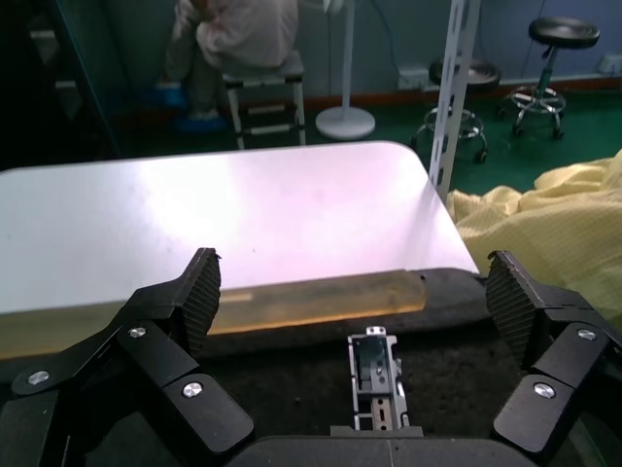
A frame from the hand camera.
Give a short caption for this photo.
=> A gripper's black fingers frame a small metal part in front of a white surface, with a seated person behind.
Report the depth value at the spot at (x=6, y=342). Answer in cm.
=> 36.0
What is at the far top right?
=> A black-seated stool on wheels
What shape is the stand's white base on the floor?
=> It is round, like a disc.
